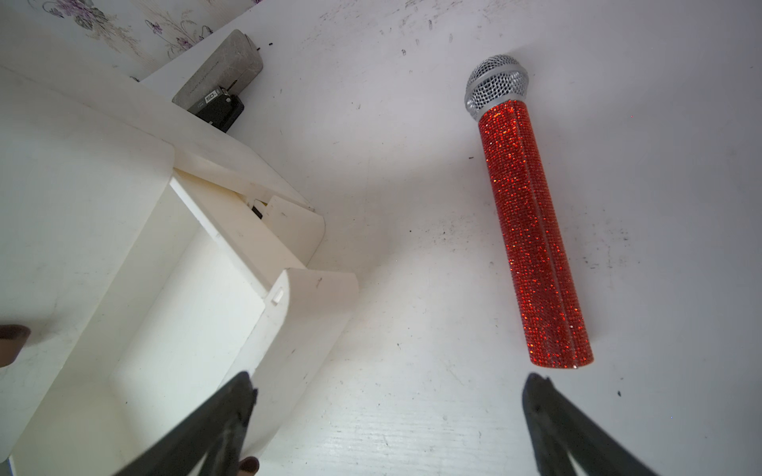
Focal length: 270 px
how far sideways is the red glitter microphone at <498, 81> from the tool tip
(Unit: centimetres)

Right by 9.0 cm

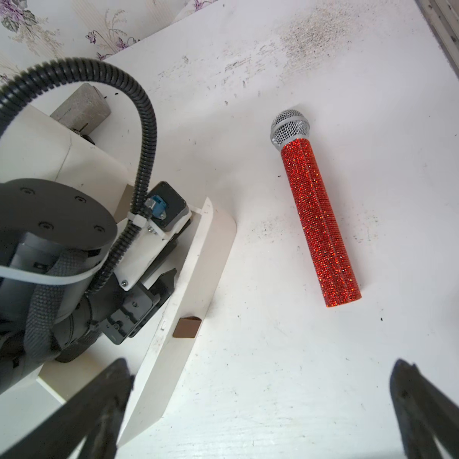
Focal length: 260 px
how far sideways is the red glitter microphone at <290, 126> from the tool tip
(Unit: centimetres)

Right by 3.9 cm

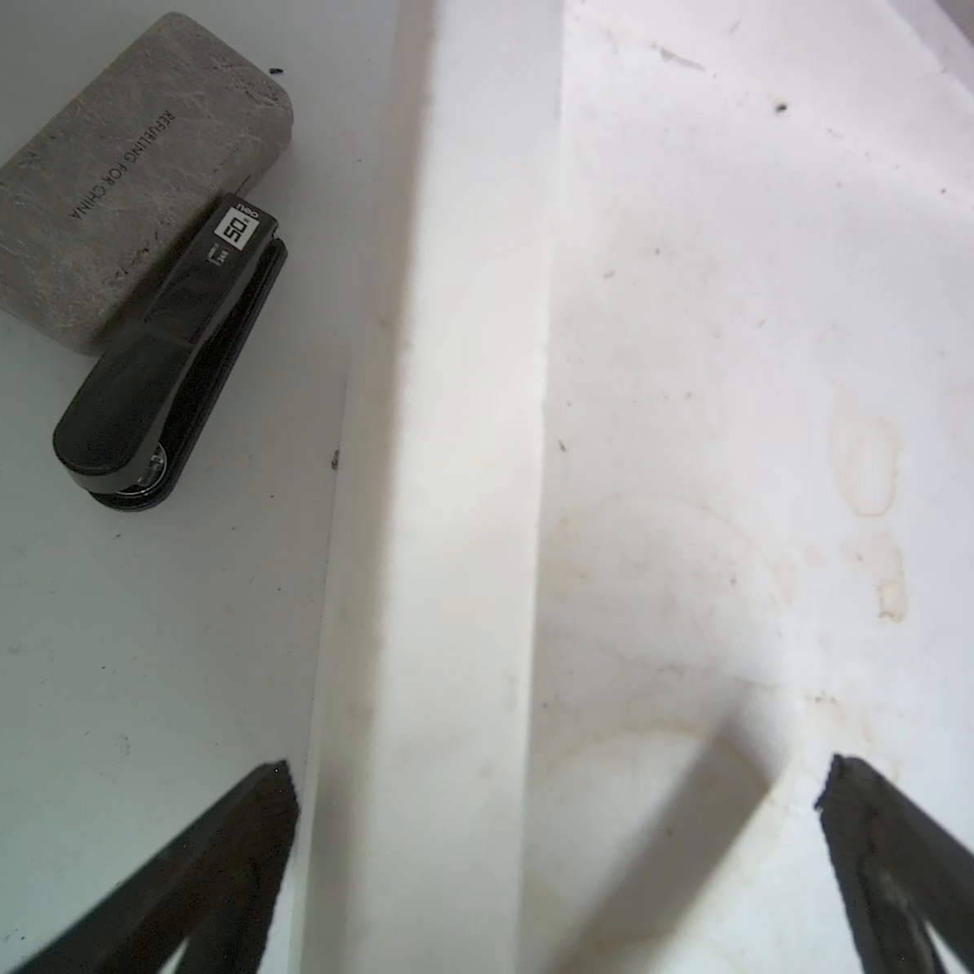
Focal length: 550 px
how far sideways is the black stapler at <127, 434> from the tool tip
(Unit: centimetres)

Left by 17.7 cm

